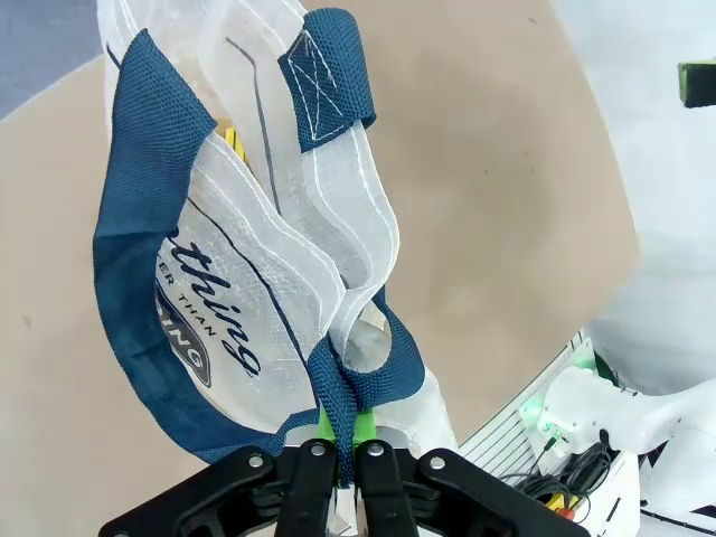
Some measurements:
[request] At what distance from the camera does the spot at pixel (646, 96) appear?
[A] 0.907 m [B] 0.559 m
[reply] [B] 0.559 m
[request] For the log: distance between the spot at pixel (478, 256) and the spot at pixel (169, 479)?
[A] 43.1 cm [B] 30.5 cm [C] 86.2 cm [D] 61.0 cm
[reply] [A] 43.1 cm
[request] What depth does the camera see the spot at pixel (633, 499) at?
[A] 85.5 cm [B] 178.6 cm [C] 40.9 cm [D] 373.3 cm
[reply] [A] 85.5 cm
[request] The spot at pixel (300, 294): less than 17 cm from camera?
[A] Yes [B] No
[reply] [A] Yes
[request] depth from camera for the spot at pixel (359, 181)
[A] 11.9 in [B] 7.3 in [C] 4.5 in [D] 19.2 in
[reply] [C] 4.5 in
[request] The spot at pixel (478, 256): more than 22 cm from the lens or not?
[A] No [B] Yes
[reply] [B] Yes
